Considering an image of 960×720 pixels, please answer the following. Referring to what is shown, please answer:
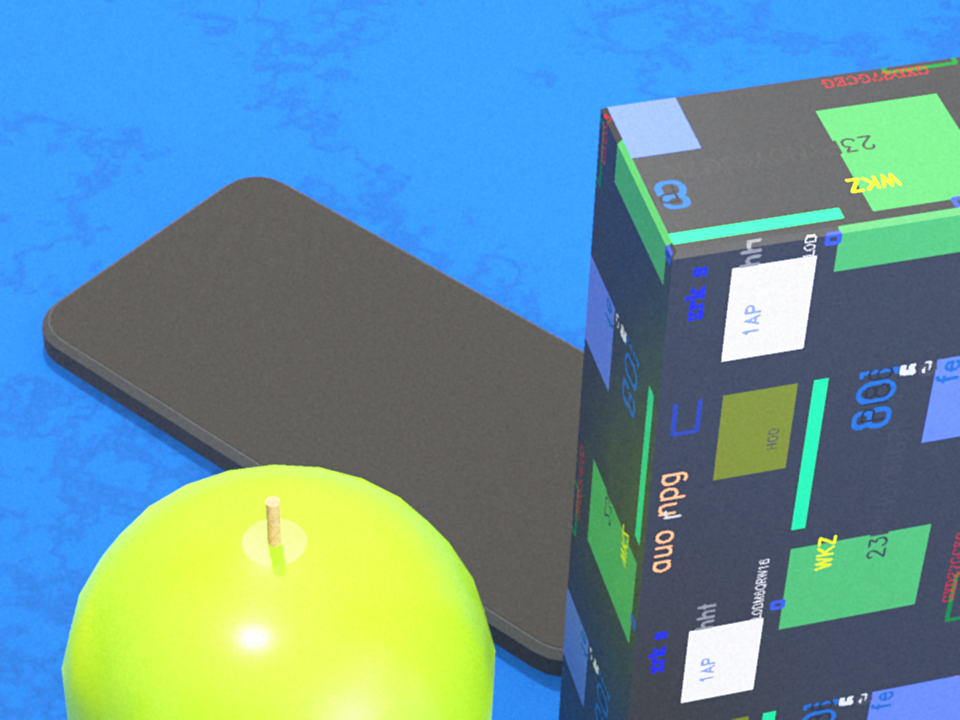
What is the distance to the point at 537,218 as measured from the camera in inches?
25.04

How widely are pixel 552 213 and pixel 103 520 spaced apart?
14.4 cm

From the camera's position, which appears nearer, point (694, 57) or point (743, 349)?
point (743, 349)

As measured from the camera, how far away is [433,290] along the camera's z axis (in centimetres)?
60.3

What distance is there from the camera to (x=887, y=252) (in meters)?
0.392

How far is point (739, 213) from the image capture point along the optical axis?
1.274 feet

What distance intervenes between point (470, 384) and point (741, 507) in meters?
0.165

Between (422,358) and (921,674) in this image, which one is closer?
(921,674)

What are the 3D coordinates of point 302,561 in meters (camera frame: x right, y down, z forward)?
(-0.031, 0.035, 0.453)

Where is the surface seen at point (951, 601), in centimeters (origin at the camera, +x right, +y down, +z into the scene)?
(8.2, 4.2, 45.5)

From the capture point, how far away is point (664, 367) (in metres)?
0.396

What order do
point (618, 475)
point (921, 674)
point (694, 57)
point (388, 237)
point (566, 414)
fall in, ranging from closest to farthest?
1. point (618, 475)
2. point (921, 674)
3. point (566, 414)
4. point (388, 237)
5. point (694, 57)

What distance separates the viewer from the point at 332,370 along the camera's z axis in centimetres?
58.3

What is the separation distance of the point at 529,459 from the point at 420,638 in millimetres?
115

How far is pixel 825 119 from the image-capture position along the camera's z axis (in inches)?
15.97

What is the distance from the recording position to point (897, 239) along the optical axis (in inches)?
15.38

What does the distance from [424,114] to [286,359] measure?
10.6 cm

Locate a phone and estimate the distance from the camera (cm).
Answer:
(348,382), 58.0 cm
